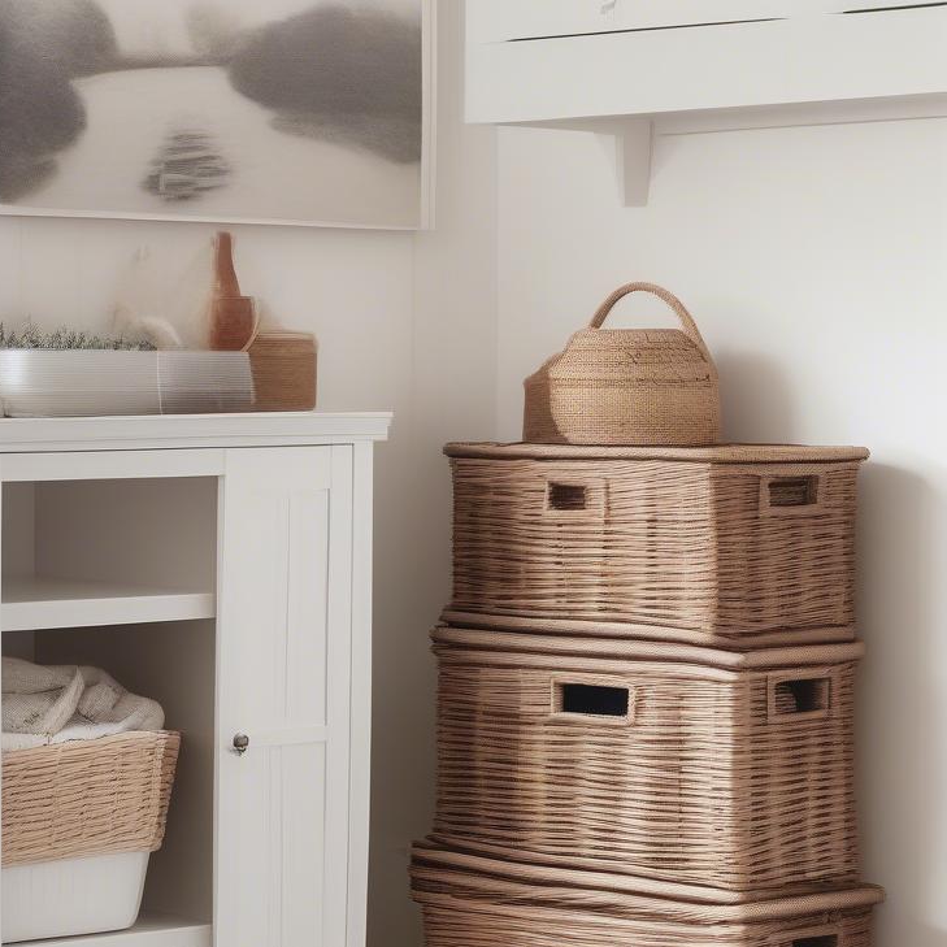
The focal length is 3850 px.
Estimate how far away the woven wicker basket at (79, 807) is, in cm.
485.4
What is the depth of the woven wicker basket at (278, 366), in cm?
539.9
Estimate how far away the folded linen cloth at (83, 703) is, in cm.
492.4
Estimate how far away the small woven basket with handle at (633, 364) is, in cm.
533.6
